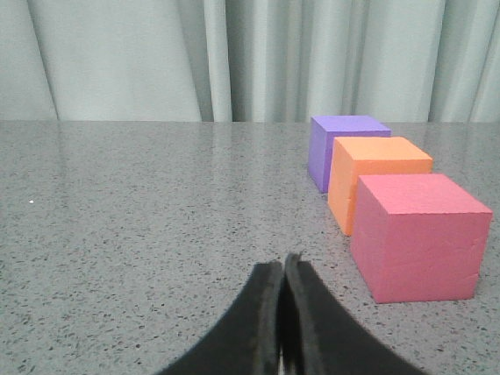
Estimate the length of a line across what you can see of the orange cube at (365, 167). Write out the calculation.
Physical size ~ 7.9 cm
Opposite edges: (328, 197), (404, 138)
Size in the image = sqrt((404 - 328)**2 + (197 - 138)**2) = 96 px
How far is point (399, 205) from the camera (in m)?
0.241
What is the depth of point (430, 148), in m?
0.543
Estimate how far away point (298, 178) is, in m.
0.431
